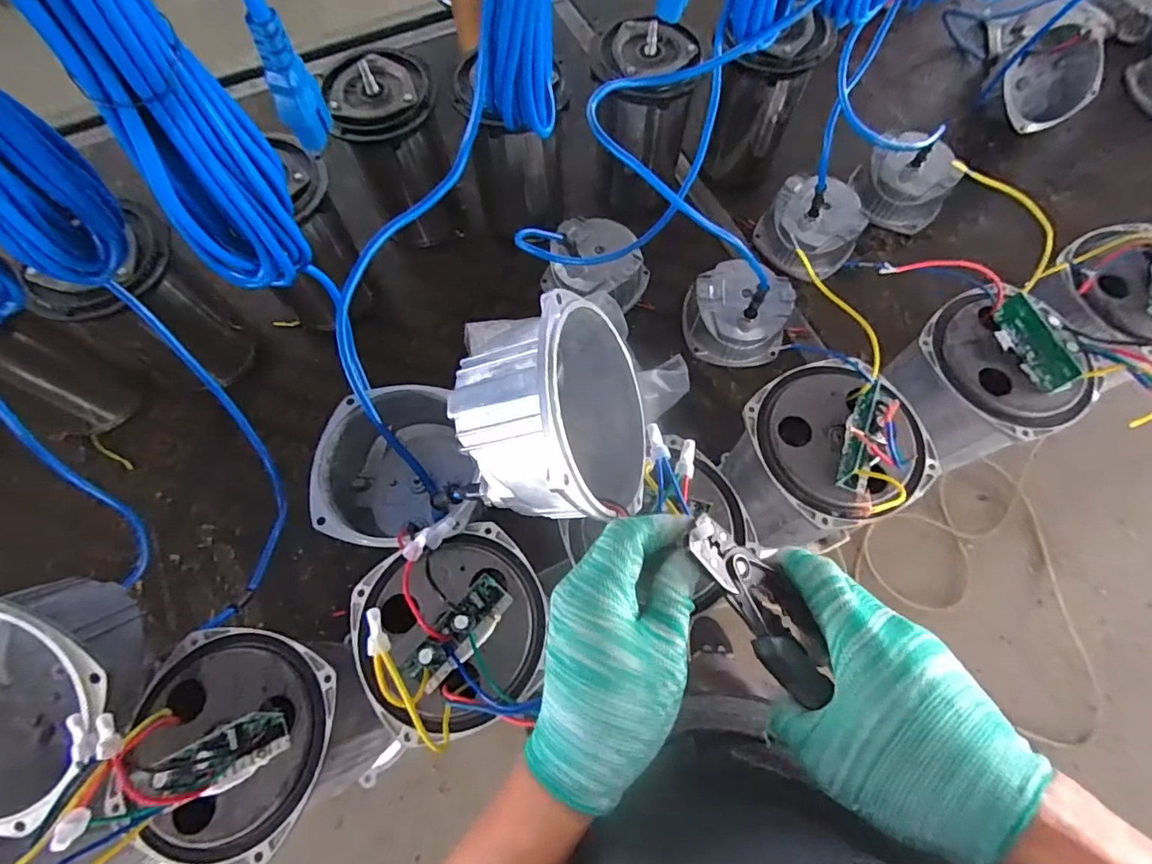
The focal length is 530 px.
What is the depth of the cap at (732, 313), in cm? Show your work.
Endpoints: (682, 308), (795, 307)
Actual size ≈ 14.7 cm
Size in the image = √((795 − 682)² + (308 − 307)²) = 113 px
Distance from the camera = focal length × actual size / size in the image = 530 × 14.7 / 113 = 68.9 cm
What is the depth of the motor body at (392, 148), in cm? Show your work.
Endpoints: (369, 49), (423, 248)
Actual size ≈ 27.9 cm
Size in the image = √((423 − 369)² + (248 − 49)²) = 206 px
Distance from the camera = focal length × actual size / size in the image = 530 × 27.9 / 206 = 71.8 cm
